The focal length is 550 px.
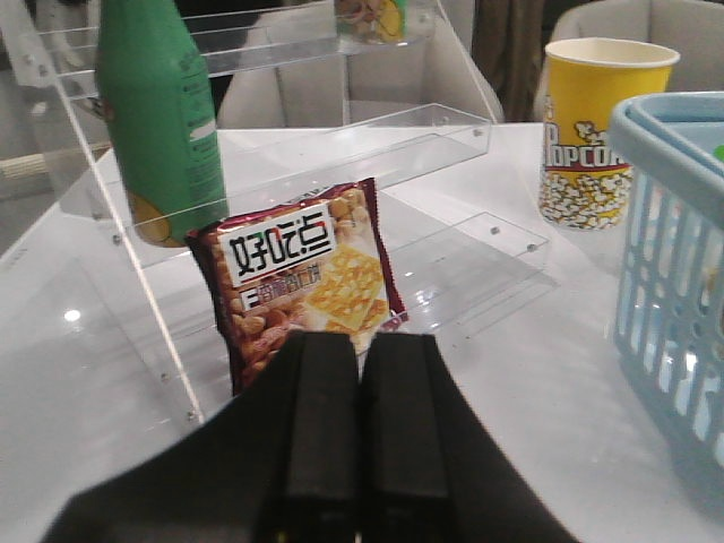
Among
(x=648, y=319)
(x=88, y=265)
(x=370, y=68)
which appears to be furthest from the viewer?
(x=370, y=68)

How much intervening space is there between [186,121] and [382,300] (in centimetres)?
18.7

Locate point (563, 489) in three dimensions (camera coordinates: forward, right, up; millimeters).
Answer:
(326, 117, -142)

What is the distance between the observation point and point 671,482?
32.9 centimetres

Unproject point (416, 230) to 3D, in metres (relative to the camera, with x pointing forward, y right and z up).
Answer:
(0.608, 0.059, 0.018)

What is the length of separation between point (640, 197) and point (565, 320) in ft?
0.485

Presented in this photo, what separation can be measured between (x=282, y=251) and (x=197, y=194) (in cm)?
6.7

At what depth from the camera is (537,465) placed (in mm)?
340

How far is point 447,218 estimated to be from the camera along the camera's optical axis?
63.1 centimetres

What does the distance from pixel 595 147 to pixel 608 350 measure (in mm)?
214

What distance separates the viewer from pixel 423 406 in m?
0.088

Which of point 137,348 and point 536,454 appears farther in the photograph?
point 137,348

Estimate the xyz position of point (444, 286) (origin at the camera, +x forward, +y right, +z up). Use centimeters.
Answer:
(51.1, 7.5, -3.7)

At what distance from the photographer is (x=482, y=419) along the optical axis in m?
0.373

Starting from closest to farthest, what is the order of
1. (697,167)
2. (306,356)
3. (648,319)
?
(306,356)
(697,167)
(648,319)

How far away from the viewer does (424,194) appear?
27.15 inches

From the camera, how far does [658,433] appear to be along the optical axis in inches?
14.19

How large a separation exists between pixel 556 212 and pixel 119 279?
1.491 ft

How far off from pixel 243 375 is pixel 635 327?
26.6 centimetres

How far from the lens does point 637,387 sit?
387mm

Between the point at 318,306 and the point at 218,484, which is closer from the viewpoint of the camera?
the point at 218,484

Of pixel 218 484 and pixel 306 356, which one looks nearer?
pixel 218 484

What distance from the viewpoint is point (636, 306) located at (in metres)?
0.376
